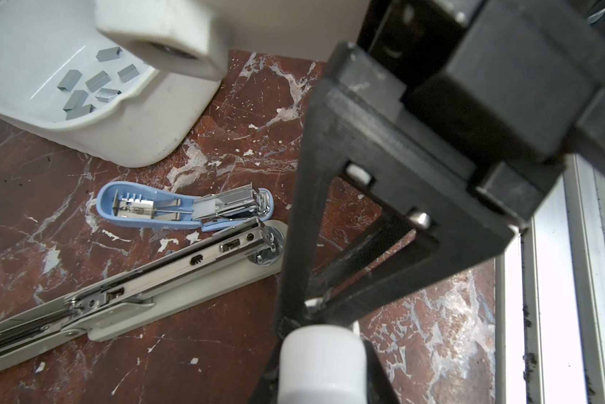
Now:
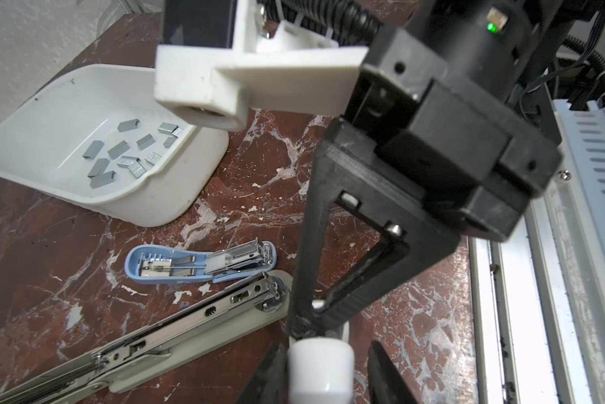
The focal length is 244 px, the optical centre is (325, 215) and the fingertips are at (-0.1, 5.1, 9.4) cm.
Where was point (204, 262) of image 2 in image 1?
[191, 207]
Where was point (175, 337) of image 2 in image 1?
[156, 286]
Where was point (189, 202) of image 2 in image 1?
[177, 142]
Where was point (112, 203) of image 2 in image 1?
[83, 131]
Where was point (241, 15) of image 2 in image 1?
out of view
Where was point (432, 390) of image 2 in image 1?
[443, 357]
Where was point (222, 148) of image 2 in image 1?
[214, 82]
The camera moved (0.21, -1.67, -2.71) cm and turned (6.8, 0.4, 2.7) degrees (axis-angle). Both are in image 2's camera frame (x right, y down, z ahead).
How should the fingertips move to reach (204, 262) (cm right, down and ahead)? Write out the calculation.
Match in image 1: (191, 207)
Lens distortion: small, but non-square pixels can throw off triangulation
Depth ≈ 21.5 cm
Right of the camera ≈ -10.7 cm
Down from the camera ≈ 3.8 cm
From the fingertips = (right, down, depth) - fingertips = (-10.7, 3.8, 21.5) - (-0.1, 5.1, 9.4) = (-10.6, -1.3, 12.1) cm
Between the fingers? no
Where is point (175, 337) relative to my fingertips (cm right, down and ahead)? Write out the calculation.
Match in image 1: (156, 286)
Lens distortion: small
Corrected for the turn = (156, 286) rotated by (-6.8, -0.4, -2.7) degrees = (150, 328)
Shift in x = 150 - 175 = -25 px
Pixels from centre = 150 - 325 = -175 px
Depth = (focal length × move right - pixels from centre × move ahead) / shift = (244 × 0.21 - (-175) × (-2.71)) / (-25) = (51.24 - 474.25) / (-25) = -423.01 / (-25) = 16.9 cm
Right of the camera ≈ -10.5 cm
Down from the camera ≈ 7.9 cm
From the fingertips = (right, down, depth) - fingertips = (-10.5, 7.9, 16.9) - (-0.1, 5.1, 9.4) = (-10.4, 2.8, 7.5) cm
Between the fingers? no
